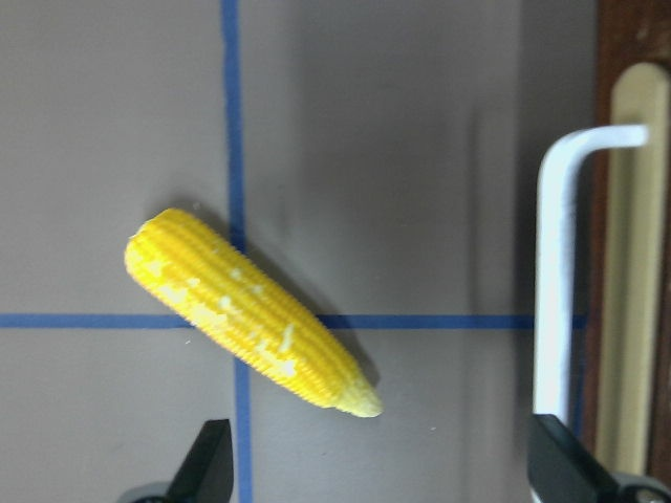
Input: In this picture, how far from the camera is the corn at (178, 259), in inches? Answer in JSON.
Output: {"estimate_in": 10.4}
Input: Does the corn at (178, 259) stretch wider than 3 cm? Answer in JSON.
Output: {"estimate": true}
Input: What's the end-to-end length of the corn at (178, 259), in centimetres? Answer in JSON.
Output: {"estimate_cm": 18.5}
